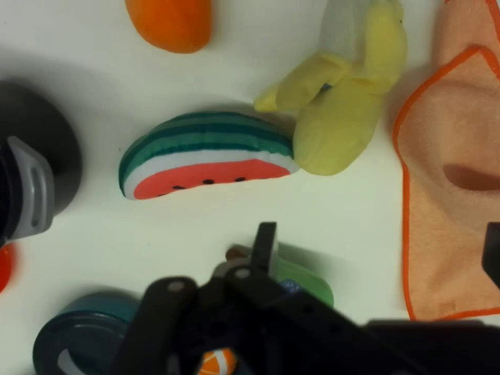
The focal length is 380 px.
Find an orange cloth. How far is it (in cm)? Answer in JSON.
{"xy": [490, 133], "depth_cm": 26.7}
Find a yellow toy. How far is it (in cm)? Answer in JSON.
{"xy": [335, 87], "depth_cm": 23.7}
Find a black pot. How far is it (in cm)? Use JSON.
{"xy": [25, 159], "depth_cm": 22.3}
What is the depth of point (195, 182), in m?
0.265
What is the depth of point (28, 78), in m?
0.283
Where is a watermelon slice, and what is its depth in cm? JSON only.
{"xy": [208, 147], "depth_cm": 25.1}
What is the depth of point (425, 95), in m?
0.265
